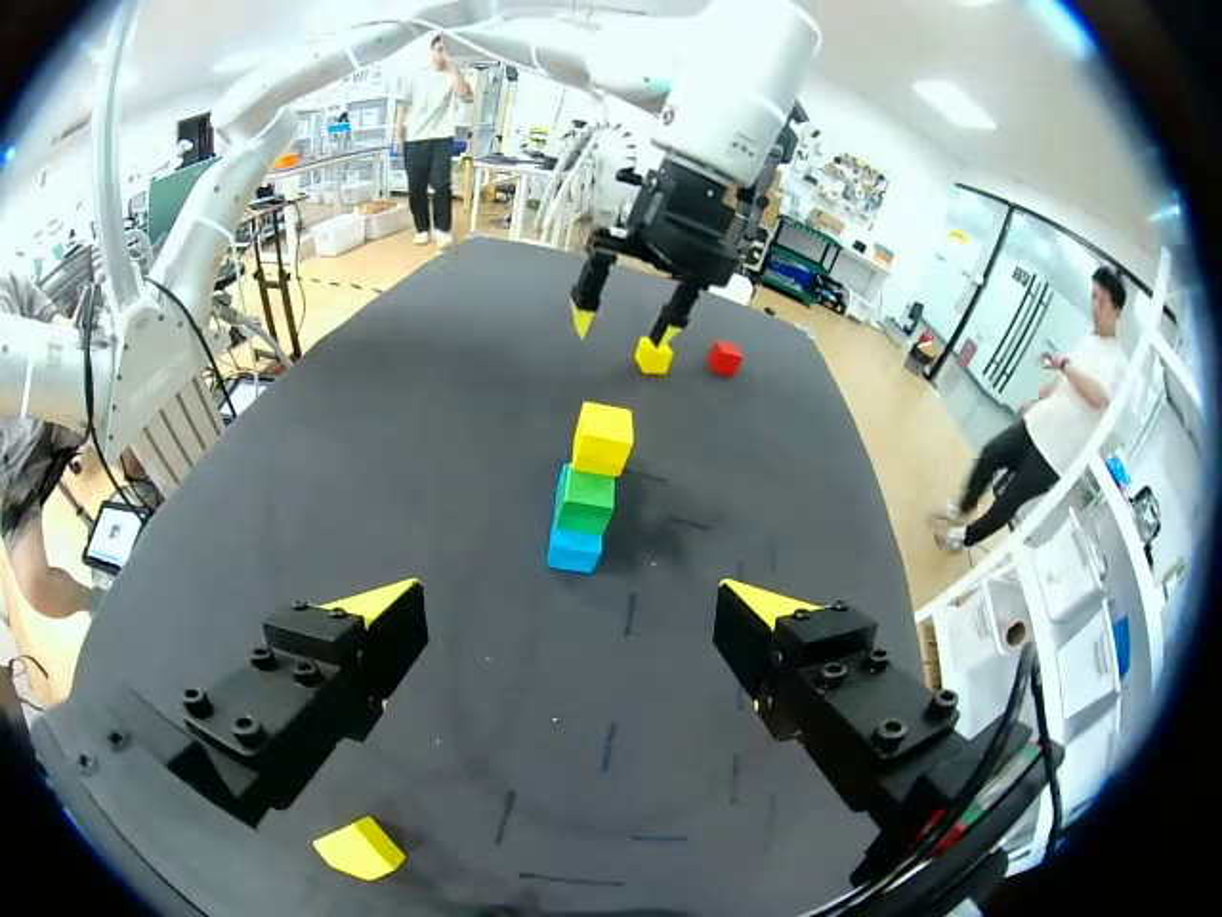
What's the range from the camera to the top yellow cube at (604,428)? Approximately 231mm
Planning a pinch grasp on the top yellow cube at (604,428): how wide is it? Approximately 33mm
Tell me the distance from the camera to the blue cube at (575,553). Approximately 245mm
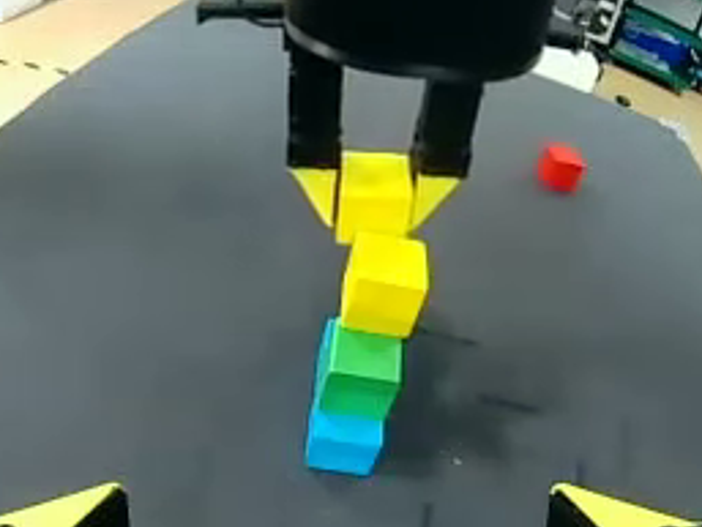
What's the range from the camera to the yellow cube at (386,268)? Approximately 231mm
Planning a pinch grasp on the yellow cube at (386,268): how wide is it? Approximately 32mm
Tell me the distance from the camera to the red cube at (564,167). Approximately 465mm
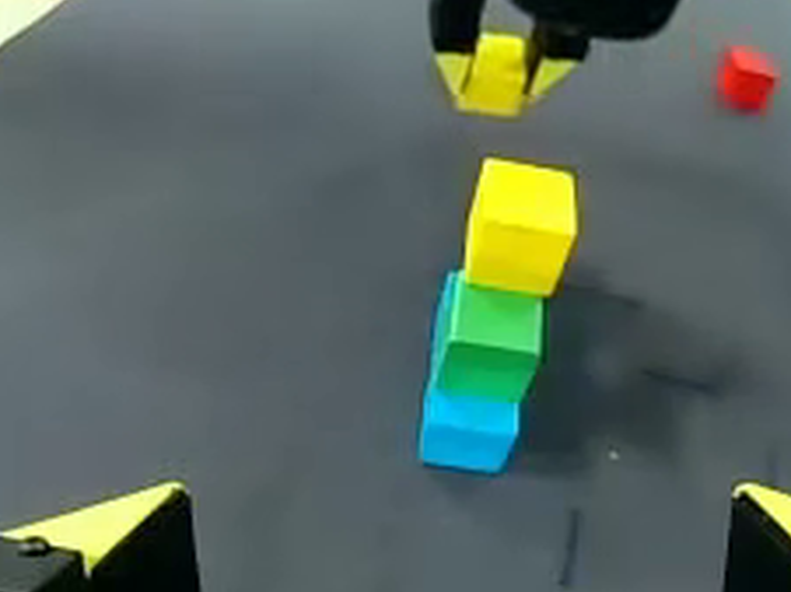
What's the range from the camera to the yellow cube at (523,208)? Approximately 231mm
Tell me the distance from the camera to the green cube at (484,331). Approximately 233mm
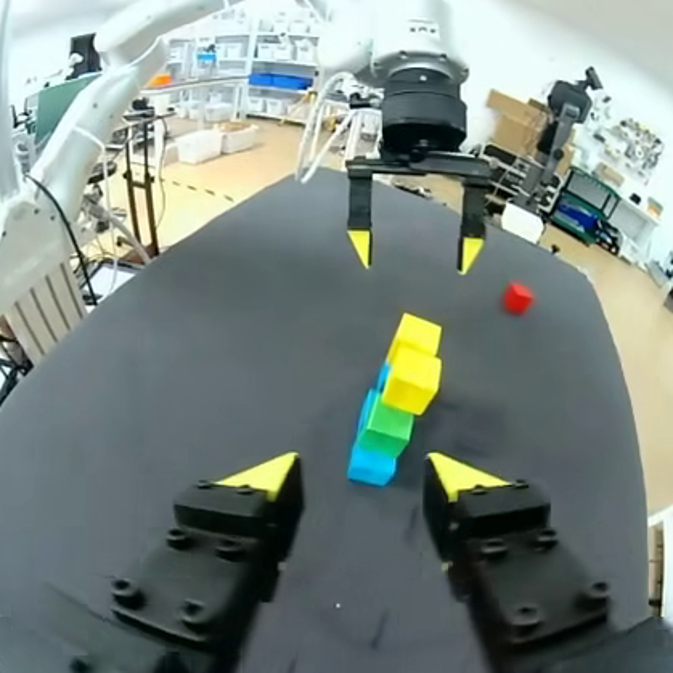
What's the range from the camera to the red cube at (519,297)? Approximately 445mm
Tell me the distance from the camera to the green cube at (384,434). Approximately 217mm
